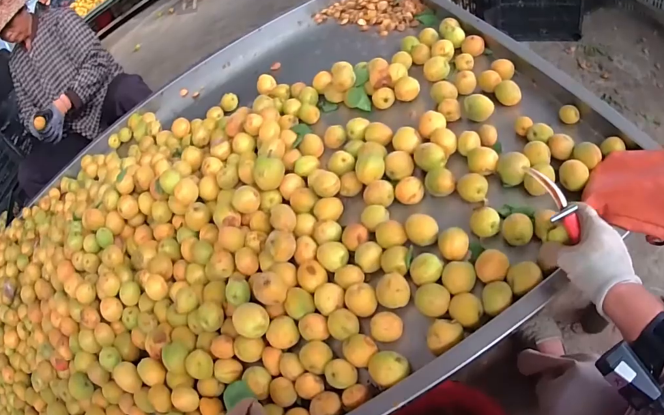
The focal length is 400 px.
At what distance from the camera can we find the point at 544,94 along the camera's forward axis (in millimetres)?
657

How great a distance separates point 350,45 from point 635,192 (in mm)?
748

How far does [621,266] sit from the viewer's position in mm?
321

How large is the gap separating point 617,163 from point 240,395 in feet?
2.112

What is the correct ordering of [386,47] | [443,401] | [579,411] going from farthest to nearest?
[386,47] > [443,401] > [579,411]

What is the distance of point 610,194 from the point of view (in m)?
0.447

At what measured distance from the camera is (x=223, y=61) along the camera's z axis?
1.097 metres

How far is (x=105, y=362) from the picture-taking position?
0.596 metres

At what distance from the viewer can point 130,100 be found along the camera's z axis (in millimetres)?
1141

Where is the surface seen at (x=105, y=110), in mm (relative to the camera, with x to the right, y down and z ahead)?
(-862, -327, 1279)

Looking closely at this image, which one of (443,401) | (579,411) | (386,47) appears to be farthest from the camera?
(386,47)

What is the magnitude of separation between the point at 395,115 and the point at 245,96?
51.2 centimetres

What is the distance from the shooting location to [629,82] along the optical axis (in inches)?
42.03

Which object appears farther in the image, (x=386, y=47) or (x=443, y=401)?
(x=386, y=47)

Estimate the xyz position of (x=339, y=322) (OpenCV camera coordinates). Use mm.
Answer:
(6, 156, 534)

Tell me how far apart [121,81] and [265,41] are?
53.7 cm

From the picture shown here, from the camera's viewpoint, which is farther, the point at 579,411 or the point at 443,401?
the point at 443,401

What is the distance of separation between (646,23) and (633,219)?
1404 mm

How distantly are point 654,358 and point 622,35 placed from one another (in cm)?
150.7

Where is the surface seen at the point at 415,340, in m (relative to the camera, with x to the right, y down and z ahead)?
(0.105, 0.180, 0.513)

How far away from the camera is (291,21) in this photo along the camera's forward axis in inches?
43.57

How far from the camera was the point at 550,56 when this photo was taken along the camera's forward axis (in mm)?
1227
